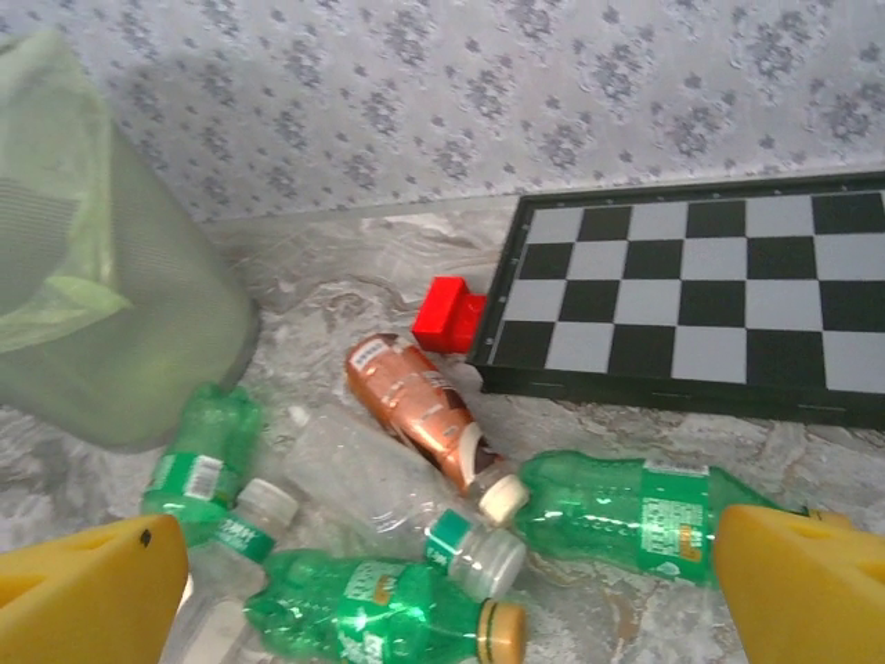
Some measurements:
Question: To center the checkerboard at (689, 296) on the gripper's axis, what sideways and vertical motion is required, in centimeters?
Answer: right: 16.4 centimeters and down: 6.0 centimeters

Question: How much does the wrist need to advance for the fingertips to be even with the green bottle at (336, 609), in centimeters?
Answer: about 13.1 centimeters

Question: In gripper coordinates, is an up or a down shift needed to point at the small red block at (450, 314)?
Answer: down

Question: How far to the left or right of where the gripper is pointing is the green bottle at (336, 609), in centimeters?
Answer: left: 5.9 centimeters

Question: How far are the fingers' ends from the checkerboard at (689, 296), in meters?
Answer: about 0.317 meters

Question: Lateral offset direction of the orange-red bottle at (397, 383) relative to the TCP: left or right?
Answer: left

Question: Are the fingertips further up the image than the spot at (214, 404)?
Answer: no

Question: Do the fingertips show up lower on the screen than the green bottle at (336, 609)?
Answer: no

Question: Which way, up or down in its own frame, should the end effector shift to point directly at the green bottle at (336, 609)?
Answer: down

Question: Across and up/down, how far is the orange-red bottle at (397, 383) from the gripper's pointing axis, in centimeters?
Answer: left: 3.2 centimeters and down: 11.9 centimeters

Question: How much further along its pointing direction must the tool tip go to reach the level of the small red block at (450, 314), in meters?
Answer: about 0.336 meters

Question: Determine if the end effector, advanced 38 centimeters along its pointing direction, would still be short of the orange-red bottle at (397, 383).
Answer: no

